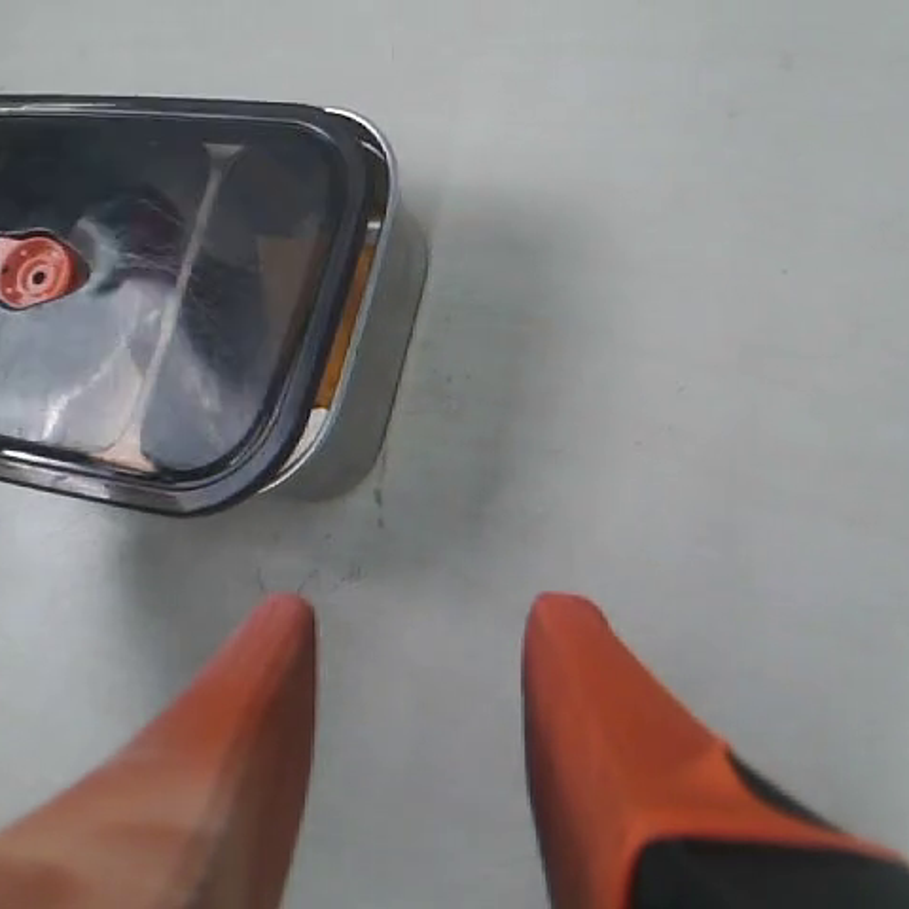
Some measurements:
Figure out whether the lid lies left or right of the hand.
=> left
In the direction the fingers point, how far is the lid ahead of the jaws? (in metres)
=> 0.214
